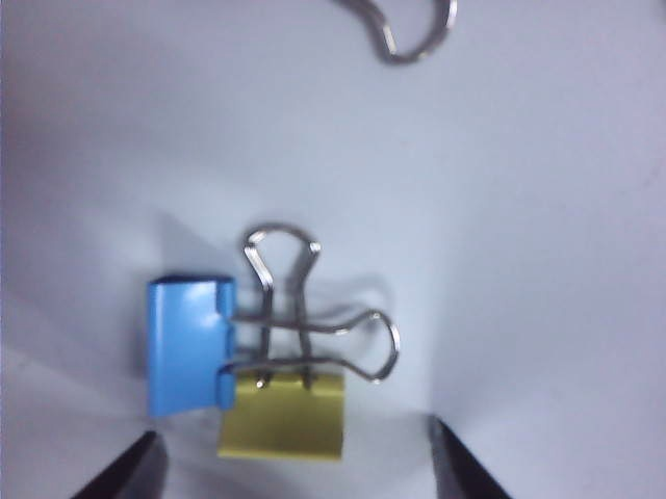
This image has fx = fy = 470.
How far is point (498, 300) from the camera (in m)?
0.09
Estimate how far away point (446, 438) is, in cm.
9.1
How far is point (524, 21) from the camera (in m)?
0.08
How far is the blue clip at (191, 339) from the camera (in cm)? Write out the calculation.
Real size ≈ 2.6 cm
Edge pixels: (191, 279), (191, 409)
Apparent size = 409 - 279 = 130 px
Distance = focal length * real size / apparent size = 470 * 2.6 / 130 = 9.4 cm
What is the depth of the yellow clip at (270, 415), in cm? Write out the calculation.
Real size ≈ 2.4 cm
Edge pixels: (225, 414), (342, 417)
Apparent size = sqrt((342 - 225)^2 + (417 - 414)^2) = 117 px
Distance = focal length * real size / apparent size = 470 * 2.4 / 117 = 9.6 cm
